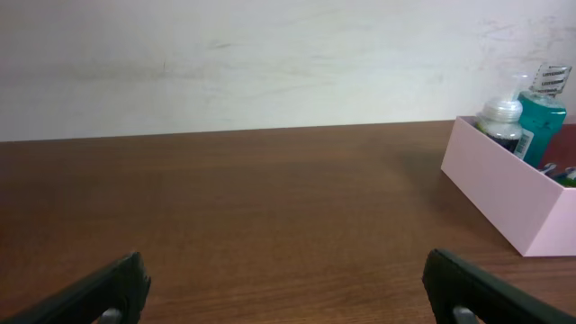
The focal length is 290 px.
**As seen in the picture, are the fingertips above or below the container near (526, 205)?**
below

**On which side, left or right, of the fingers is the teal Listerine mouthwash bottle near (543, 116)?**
right

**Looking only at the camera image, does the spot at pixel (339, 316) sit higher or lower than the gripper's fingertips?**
lower

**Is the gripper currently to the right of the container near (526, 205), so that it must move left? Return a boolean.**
false

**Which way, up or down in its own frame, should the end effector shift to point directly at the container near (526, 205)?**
down

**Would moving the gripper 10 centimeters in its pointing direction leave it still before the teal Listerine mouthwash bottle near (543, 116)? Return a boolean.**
true

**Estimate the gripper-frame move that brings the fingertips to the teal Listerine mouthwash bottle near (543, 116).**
31.5 centimeters right / 3.4 centimeters down / 27.7 centimeters forward

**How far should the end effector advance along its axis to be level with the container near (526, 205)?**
approx. 19.1 centimeters

